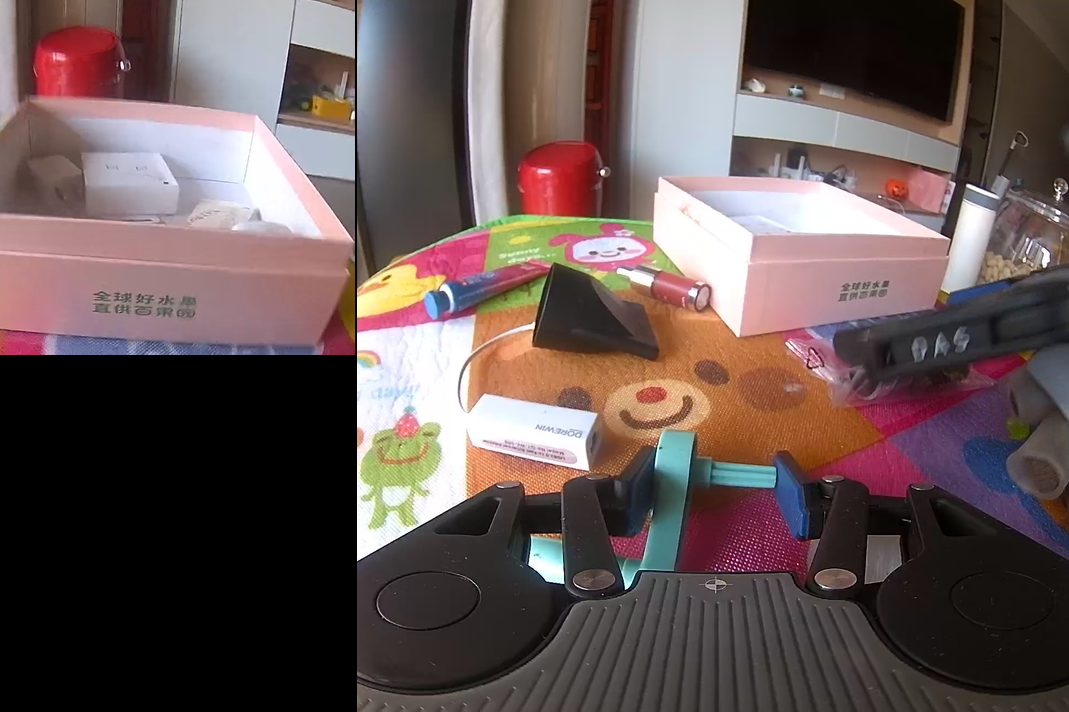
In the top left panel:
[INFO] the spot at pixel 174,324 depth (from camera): 20.3 cm
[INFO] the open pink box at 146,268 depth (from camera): 18.8 cm
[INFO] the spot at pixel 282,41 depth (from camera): 175.6 cm
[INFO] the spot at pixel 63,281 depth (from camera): 18.7 cm
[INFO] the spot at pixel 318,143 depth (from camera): 195.9 cm
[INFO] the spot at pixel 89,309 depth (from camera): 19.5 cm
